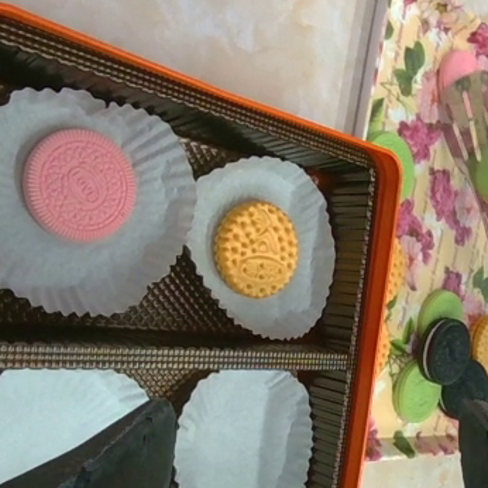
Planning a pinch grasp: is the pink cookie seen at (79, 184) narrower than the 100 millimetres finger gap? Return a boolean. True
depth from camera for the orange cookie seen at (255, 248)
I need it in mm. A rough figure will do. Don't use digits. Three hundred three millimetres
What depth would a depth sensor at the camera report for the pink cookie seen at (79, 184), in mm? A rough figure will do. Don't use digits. Two hundred forty-two millimetres
